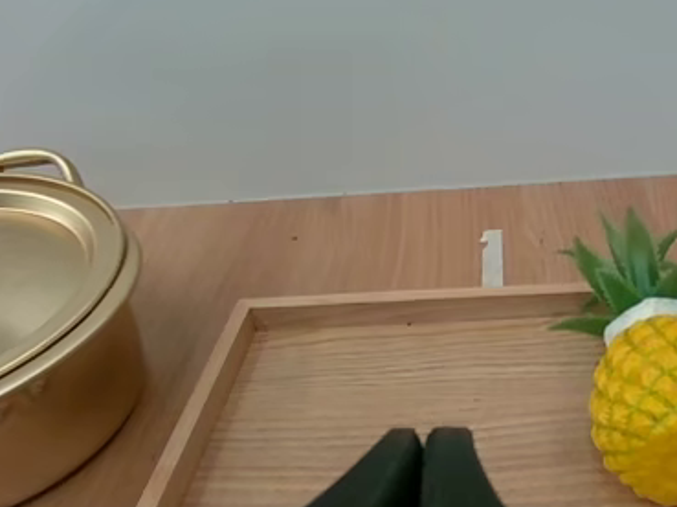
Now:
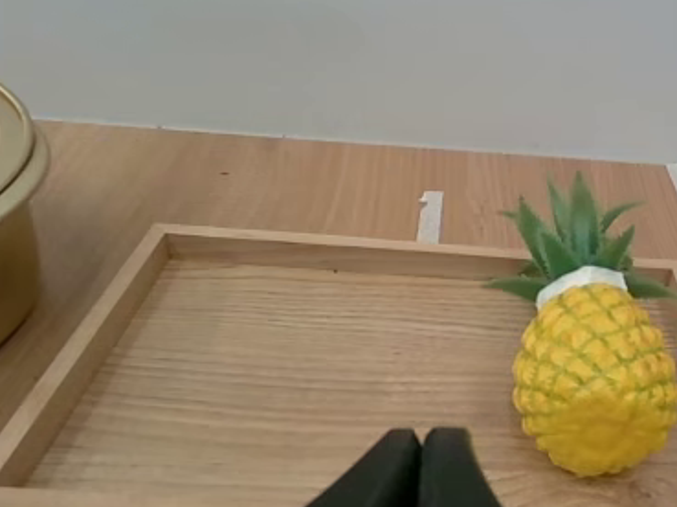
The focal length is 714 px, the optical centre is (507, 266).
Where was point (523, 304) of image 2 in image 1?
[592, 337]
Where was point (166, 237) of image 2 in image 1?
[251, 312]
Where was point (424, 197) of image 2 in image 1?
[484, 237]
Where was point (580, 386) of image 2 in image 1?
[655, 423]
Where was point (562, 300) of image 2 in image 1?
[628, 336]
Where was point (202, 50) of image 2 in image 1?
[261, 126]
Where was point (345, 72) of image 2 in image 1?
[395, 127]
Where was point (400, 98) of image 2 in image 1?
[450, 144]
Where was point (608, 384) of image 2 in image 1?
out of view
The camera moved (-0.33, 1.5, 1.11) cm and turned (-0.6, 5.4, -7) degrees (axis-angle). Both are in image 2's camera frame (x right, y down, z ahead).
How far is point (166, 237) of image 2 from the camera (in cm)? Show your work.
Same point in image 1: (251, 312)
Lens distortion: small
Without the rotation = (251, 312) rotated by (0.6, -5.4, 7) degrees = (169, 269)
Parallax in y = 269 − 237 = 32 px
Pixels from centre = 269 − 266 = 3 px
Depth = (focal length × move down − pixels from centre × move ahead) / parallax = (714 × 1.5 − 3 × 1.11) / 32 = (1071 − 3.33) / 32 = 1067.67 / 32 = 33.4 cm
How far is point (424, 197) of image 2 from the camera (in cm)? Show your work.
Same point in image 1: (484, 237)
Lens distortion: small
Without the rotation = (484, 237) rotated by (0.6, -5.4, 7) degrees = (421, 223)
Parallax in y = 223 − 197 = 26 px
Pixels from centre = 223 − 266 = -43 px
Depth = (focal length × move down − pixels from centre × move ahead) / parallax = (714 × 1.5 − (-43) × 1.11) / 26 = (1071 − (-47.73)) / 26 = 1118.73 / 26 = 43.0 cm
